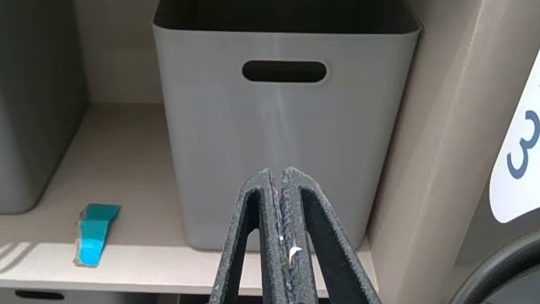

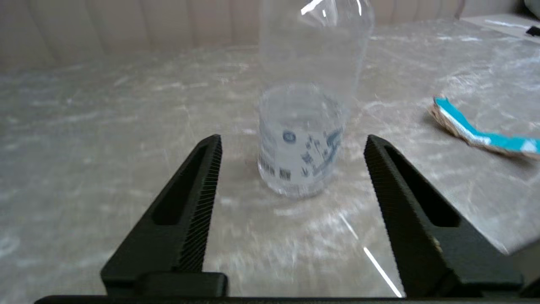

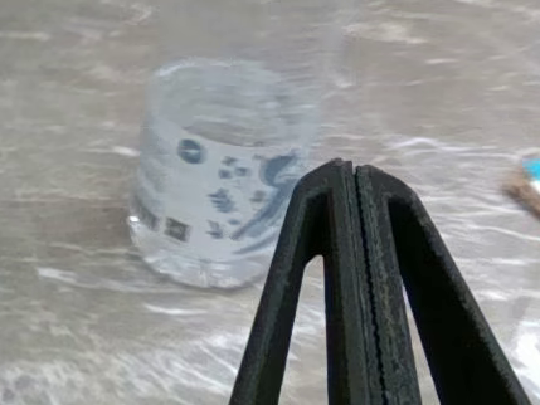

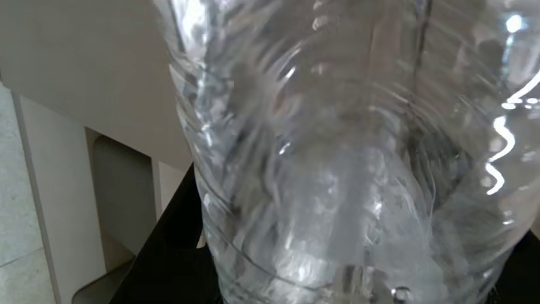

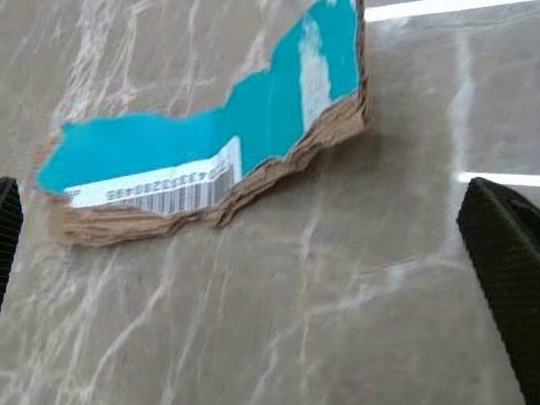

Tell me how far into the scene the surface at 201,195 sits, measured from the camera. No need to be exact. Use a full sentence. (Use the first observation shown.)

The range from the camera to the surface at 201,195 is 586 mm.

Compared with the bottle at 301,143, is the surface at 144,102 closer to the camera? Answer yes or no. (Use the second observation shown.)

no

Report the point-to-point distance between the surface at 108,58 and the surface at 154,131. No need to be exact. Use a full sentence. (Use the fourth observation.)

The direct distance between the surface at 108,58 and the surface at 154,131 works out to 97 mm.

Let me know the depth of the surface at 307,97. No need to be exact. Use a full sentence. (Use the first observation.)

Seen from the camera, the surface at 307,97 lies at a depth of 514 mm.

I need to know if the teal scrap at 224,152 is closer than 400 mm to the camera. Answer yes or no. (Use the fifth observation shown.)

yes

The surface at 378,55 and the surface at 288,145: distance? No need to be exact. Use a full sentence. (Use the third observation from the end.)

The surface at 288,145 lies at a distance from the surface at 378,55 of about 314 mm.

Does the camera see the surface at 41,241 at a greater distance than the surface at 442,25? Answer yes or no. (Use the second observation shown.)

no

